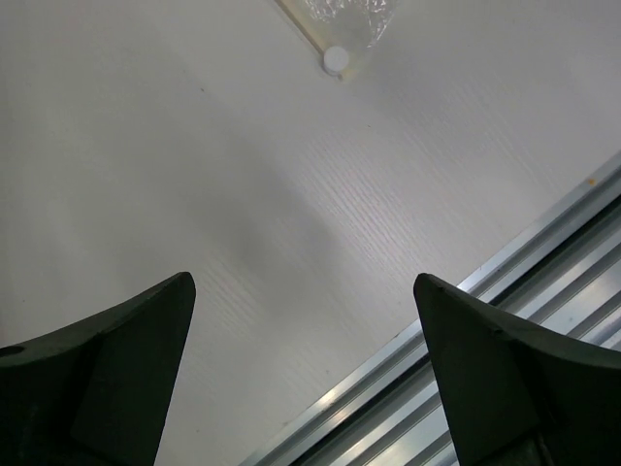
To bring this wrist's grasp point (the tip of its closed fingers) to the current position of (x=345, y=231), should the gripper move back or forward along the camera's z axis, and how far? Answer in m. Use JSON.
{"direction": "forward", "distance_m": 0.102}

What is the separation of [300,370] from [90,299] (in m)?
0.149

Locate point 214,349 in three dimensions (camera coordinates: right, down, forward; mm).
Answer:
(-64, 82, 255)

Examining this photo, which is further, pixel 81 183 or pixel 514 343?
pixel 81 183

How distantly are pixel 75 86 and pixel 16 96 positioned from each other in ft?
0.122

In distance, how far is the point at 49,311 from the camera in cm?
24.9

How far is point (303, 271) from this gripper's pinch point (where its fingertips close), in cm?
10.4

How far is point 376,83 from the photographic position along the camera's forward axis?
24.4 centimetres

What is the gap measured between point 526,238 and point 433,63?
0.444 feet

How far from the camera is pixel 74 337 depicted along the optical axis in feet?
0.273

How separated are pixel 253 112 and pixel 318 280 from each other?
0.117 m

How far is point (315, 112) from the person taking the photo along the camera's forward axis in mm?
244

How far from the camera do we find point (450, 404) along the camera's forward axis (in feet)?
0.375

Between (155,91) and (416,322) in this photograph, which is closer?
(155,91)

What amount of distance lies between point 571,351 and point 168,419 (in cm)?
26.3

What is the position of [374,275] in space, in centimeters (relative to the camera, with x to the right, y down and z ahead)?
(4.5, 3.1, 25.5)

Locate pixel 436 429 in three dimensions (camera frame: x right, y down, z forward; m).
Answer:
(0.093, 0.145, 0.267)

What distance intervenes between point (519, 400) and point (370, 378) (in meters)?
0.198

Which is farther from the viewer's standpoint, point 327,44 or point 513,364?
point 327,44

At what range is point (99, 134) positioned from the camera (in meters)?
0.239

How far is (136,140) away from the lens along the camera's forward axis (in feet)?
0.789

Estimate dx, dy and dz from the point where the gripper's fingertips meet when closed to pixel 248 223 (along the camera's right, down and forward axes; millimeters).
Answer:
(-37, -23, 99)

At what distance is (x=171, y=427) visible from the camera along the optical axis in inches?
10.22

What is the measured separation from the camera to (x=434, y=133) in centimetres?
24.8

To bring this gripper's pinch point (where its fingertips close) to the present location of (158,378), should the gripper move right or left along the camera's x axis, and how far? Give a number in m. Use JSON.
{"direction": "left", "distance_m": 0.044}
